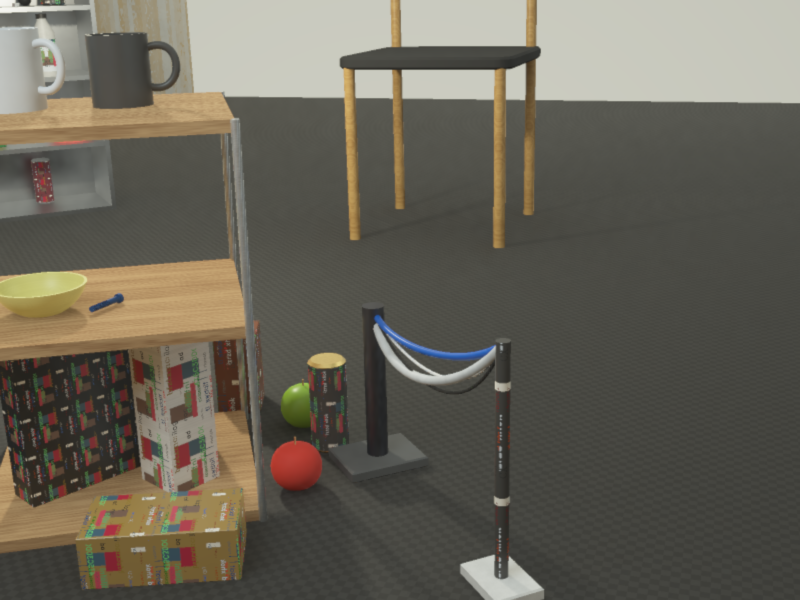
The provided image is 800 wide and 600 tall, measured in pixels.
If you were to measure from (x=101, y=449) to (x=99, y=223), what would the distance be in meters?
1.671

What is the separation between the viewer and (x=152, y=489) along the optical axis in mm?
1313

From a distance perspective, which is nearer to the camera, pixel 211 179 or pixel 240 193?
pixel 240 193

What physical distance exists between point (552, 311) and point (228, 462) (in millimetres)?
858

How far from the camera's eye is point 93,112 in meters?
1.206

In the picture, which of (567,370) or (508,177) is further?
(508,177)

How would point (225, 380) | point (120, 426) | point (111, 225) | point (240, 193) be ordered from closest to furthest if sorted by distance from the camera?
point (240, 193) < point (120, 426) < point (225, 380) < point (111, 225)

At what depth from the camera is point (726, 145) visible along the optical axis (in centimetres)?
392.8

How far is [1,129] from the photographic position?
1077 mm

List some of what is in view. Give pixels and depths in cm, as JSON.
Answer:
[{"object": "mug", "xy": [125, 69], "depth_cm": 122.4}, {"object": "bowl", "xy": [41, 288], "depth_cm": 129.3}]

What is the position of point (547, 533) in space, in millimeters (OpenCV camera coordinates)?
(176, 279, 1214)

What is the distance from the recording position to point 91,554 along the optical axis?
3.644 feet

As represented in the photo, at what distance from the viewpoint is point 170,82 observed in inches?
49.79

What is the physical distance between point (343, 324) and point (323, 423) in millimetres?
571

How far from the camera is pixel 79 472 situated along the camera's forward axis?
1309 mm

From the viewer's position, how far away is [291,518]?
1.263 m

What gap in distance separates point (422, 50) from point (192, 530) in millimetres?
1812

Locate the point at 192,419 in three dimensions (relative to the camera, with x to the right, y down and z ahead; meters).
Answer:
(-0.263, 0.152, 1.290)
